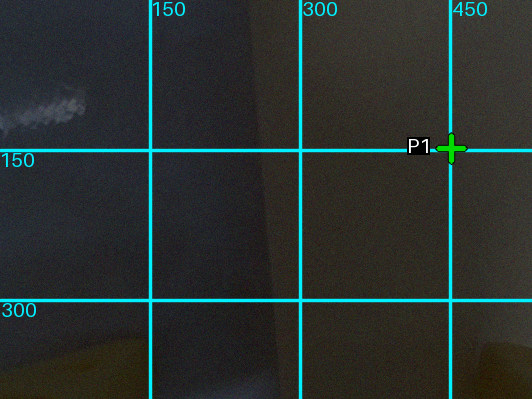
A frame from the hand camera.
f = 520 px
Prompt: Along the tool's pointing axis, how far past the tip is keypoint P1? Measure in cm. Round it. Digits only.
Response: 2

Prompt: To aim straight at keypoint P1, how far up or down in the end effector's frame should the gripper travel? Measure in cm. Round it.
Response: up by 3

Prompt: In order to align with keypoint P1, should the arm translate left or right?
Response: right

